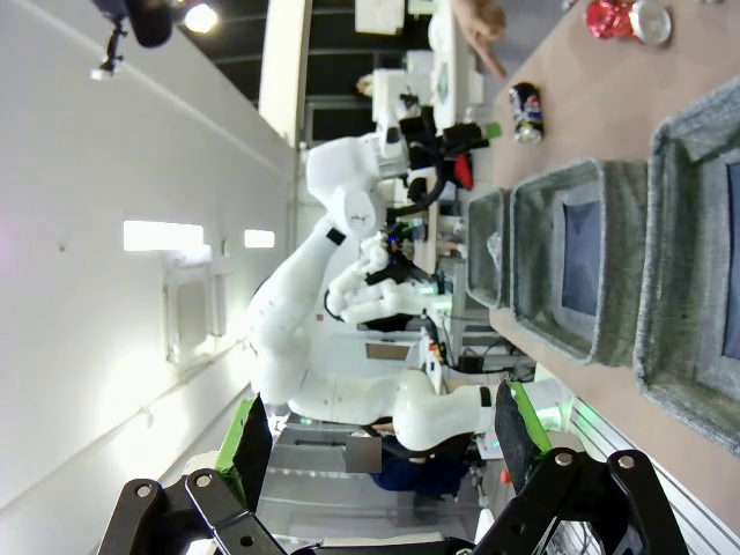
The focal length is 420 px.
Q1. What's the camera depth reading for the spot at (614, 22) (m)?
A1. I'd estimate 0.34 m.

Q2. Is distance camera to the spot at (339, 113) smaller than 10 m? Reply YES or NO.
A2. YES

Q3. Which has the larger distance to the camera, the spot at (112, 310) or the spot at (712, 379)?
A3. It's the spot at (112, 310).

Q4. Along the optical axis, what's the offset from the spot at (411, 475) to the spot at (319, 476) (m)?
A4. The spot at (319, 476) is 1.36 m farther back.

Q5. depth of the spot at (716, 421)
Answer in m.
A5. About 0.20 m from the camera.

